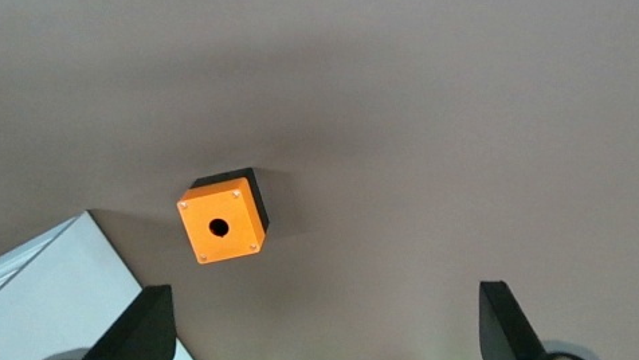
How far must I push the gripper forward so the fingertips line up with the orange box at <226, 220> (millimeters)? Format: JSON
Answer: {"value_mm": 392}
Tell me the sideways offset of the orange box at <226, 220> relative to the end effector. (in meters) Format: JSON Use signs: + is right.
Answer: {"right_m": -0.133}
